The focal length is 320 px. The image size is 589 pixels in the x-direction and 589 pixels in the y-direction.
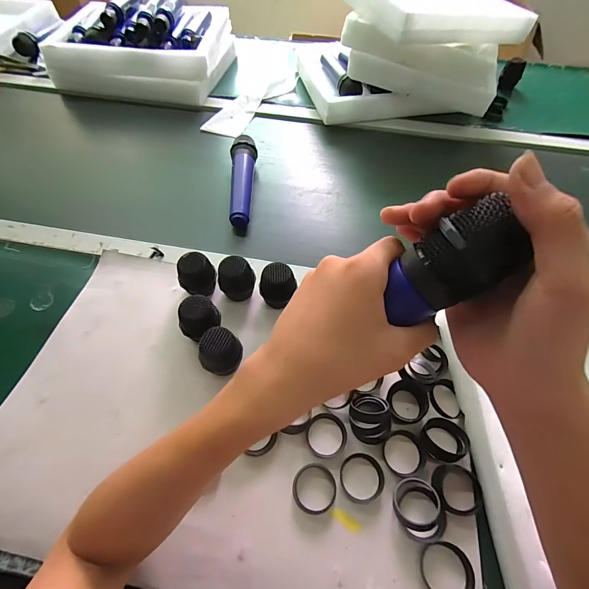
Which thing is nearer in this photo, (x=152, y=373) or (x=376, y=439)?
(x=376, y=439)

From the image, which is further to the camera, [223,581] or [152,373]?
[152,373]

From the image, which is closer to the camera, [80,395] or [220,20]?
[80,395]

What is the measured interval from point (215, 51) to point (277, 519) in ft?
2.973

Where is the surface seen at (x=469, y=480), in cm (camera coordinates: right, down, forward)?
(17.9, 19.0, 33.2)

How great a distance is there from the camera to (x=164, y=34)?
2.366 feet

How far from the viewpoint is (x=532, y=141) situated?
0.668 meters

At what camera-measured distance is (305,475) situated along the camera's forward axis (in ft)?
1.090

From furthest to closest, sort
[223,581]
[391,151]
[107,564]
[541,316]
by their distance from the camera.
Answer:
[391,151], [223,581], [107,564], [541,316]

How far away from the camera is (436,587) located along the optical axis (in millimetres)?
286

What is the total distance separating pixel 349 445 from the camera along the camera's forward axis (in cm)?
34.7

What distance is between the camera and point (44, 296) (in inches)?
17.32

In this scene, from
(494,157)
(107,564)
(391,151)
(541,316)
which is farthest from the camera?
(391,151)

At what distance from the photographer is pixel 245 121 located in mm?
711

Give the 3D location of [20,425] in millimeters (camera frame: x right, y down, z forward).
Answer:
(-302, 144, 357)

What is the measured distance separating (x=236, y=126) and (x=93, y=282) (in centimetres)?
45.5

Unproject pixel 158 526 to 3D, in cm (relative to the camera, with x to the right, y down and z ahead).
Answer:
(-10.3, 17.5, 24.5)

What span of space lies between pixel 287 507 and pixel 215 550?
0.074 metres

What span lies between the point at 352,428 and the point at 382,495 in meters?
0.067

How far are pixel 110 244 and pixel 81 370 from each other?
0.202 m

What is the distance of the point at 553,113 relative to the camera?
73.8 centimetres

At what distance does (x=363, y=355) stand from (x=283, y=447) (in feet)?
0.708

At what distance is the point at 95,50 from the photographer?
0.687 meters
